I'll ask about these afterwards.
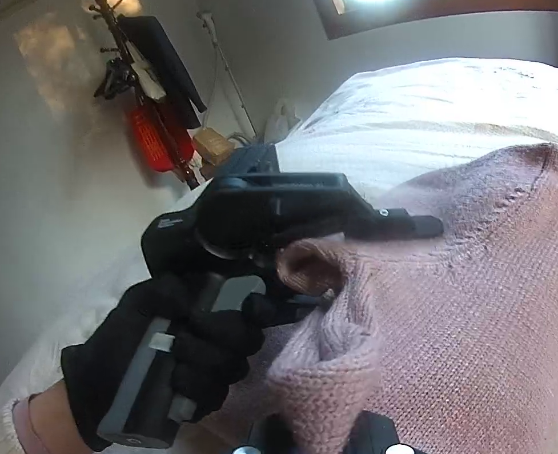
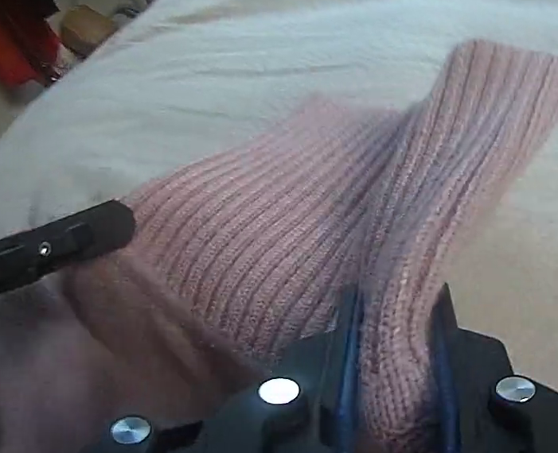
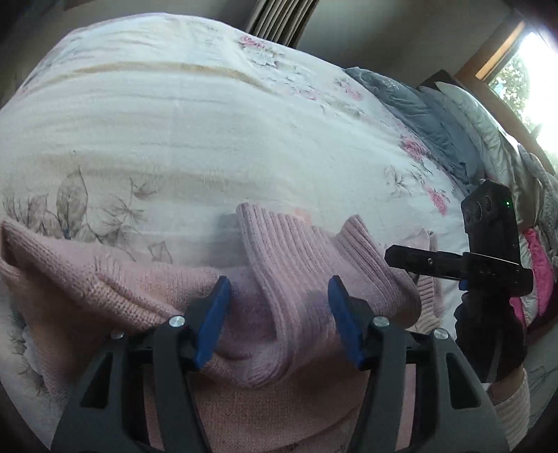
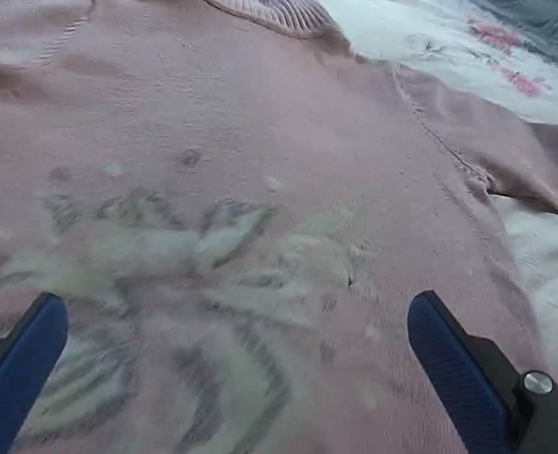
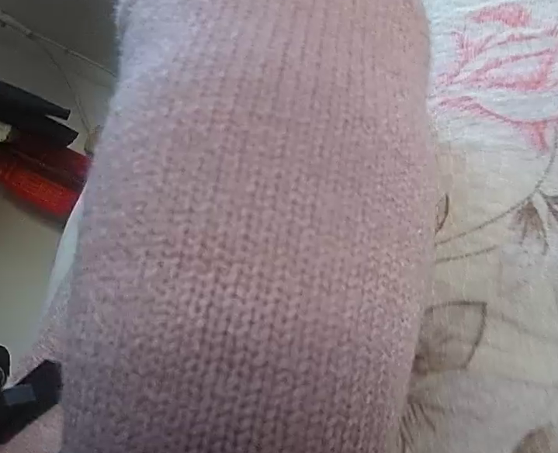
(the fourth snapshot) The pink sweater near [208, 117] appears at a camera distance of 28.5 centimetres.
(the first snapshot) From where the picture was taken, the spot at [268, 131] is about 230.7 centimetres away.
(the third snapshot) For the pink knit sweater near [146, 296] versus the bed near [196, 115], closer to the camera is the pink knit sweater.
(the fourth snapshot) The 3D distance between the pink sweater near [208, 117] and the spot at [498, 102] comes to 39.9 centimetres.
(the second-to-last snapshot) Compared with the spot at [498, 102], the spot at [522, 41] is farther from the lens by 25.9 centimetres.
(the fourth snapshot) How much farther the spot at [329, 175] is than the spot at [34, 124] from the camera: 7.2 centimetres.
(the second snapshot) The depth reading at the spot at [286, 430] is 7.6 centimetres.
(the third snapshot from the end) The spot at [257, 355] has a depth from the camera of 10.4 centimetres.
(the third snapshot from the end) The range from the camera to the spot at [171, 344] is 6.1 centimetres.
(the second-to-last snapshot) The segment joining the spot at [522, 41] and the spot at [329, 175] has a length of 75.7 centimetres.
